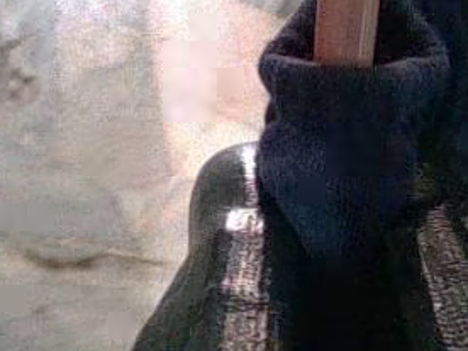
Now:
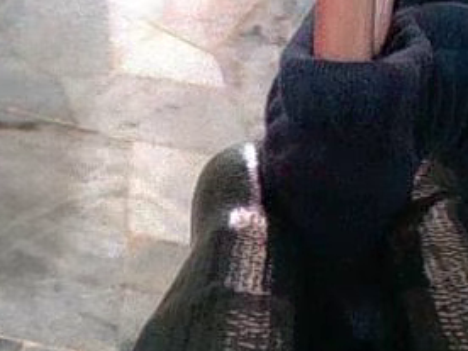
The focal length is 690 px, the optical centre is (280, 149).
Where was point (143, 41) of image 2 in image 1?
[203, 132]
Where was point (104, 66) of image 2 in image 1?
[163, 171]
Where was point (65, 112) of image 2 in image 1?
[125, 239]
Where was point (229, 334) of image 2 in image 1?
on the gripper
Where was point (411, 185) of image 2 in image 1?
on the gripper
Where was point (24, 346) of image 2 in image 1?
out of view
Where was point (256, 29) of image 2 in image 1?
hidden
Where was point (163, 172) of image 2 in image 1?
hidden
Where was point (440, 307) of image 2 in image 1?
on the gripper
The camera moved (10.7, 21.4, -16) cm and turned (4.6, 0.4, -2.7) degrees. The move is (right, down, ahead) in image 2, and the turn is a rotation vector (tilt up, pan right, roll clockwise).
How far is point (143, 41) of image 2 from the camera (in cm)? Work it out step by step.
Same point in image 1: (203, 132)
Lens distortion: small
Without the rotation = (203, 132) rotated by (-4.6, -0.4, 2.7) degrees = (198, 184)
Disparity in y = 184 - 41 = 143 px
Pixels from centre = 184 - 149 = 35 px
Depth = (focal length × move down - pixels from centre × move ahead) / disparity = (690 × 21.4 - 35 × (-16)) / 143 = (14766 - (-560)) / 143 = 15326 / 143 = 107.2 cm
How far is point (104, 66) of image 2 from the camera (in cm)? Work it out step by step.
Same point in image 1: (163, 171)
Lens distortion: small
Without the rotation = (163, 171) rotated by (-4.6, -0.4, 2.7) degrees = (155, 221)
Disparity in y = 221 - 66 = 155 px
Pixels from centre = 221 - 149 = 72 px
Depth = (focal length × move down - pixels from centre × move ahead) / disparity = (690 × 21.4 - 72 × (-16)) / 155 = (14766 - (-1152)) / 155 = 15918 / 155 = 102.7 cm
